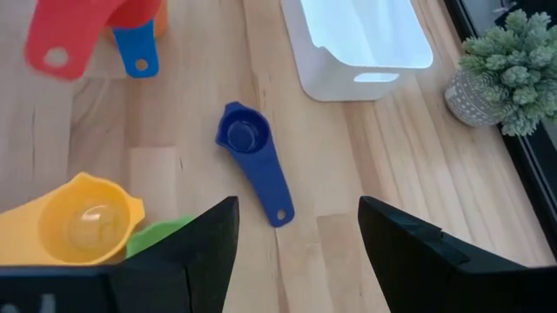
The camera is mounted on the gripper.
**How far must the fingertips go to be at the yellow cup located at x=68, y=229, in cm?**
My estimate: 22.0 centimeters.

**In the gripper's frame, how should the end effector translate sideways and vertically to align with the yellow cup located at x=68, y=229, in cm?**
Shift 18.1 centimeters to the left and 7.9 centimeters down.

